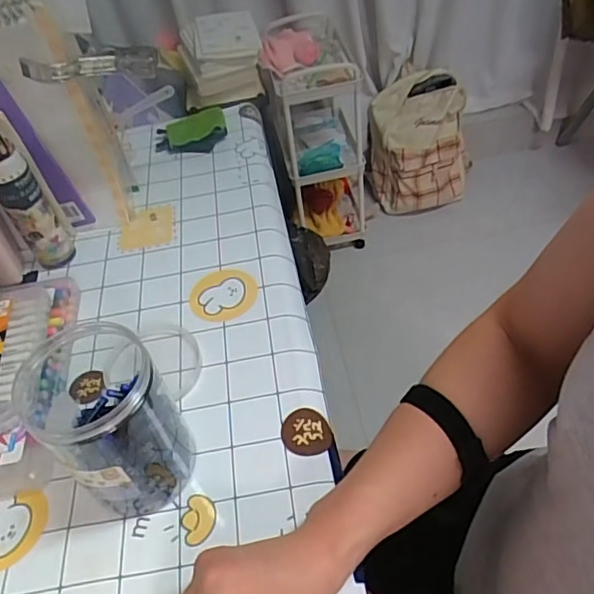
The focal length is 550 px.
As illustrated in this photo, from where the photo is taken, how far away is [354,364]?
185.4 cm

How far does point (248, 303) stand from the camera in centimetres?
64.2

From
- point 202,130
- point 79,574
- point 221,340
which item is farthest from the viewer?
point 202,130

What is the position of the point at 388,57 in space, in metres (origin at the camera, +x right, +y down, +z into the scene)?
(0.310, -0.816, 1.894)

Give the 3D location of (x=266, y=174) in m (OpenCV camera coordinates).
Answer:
(-0.046, -0.183, 0.827)

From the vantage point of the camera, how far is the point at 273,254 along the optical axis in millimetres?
703

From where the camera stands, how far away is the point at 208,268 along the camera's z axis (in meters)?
0.688

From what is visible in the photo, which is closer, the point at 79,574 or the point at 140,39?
the point at 79,574

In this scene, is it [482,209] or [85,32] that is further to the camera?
[482,209]

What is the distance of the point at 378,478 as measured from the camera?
1.364 feet

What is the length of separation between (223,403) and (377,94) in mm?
1549

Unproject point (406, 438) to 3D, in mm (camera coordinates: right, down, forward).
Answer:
(87, 113, 436)

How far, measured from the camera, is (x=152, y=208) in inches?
31.13

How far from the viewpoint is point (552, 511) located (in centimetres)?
36.8

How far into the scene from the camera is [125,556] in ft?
1.500

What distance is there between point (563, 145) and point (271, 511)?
203.2 centimetres

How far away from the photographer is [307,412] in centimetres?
53.3

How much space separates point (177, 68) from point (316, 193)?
526mm

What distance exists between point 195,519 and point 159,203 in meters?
0.476

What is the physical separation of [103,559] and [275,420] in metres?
0.188

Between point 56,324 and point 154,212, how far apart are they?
0.767 feet

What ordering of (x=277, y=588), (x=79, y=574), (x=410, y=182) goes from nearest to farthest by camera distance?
(x=277, y=588) < (x=79, y=574) < (x=410, y=182)

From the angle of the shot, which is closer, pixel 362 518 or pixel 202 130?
pixel 362 518
